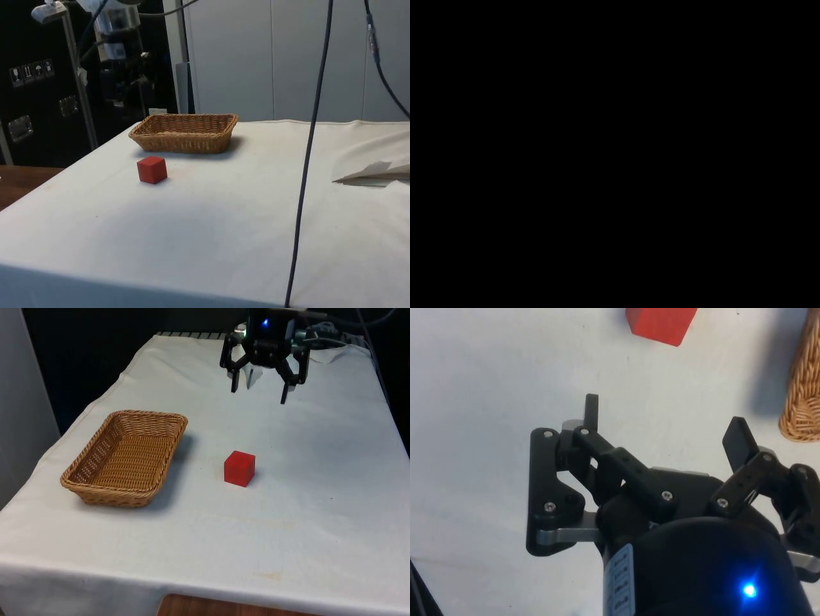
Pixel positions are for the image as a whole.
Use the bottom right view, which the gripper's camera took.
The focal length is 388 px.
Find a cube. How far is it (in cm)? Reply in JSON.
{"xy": [661, 325], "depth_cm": 34.8}
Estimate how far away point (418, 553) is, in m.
0.595
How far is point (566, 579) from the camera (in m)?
0.693
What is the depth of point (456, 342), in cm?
38.9
